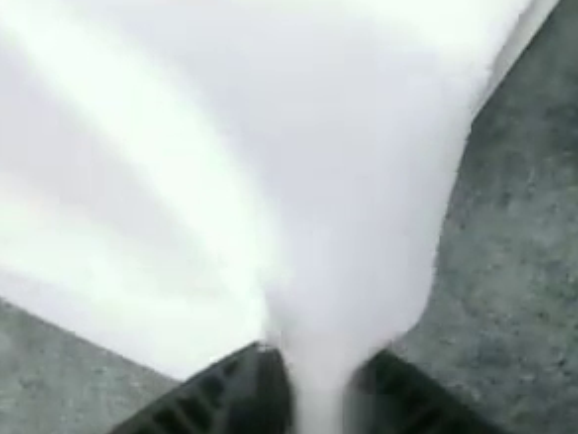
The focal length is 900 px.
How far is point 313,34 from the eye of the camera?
0.441ft

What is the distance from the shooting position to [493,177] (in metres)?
0.150

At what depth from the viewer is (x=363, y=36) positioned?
0.437 ft

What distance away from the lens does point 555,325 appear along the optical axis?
0.551 ft

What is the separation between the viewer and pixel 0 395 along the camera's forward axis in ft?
0.631

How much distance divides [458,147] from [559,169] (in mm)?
18

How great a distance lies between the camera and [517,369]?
0.176 metres

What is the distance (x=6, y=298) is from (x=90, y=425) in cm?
3.9

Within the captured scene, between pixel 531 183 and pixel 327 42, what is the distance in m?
0.043

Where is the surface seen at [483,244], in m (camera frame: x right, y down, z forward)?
(0.035, 0.005, 0.159)

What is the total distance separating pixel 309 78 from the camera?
138 mm

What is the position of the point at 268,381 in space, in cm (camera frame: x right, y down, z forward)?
(-0.3, 2.3, 12.7)

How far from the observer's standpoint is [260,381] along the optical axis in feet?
0.408

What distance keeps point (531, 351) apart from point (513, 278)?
19 millimetres

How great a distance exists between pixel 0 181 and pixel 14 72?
0.070 feet

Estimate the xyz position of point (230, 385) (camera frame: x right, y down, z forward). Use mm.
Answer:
(-8, 23, 122)

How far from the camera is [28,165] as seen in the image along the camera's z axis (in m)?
0.152
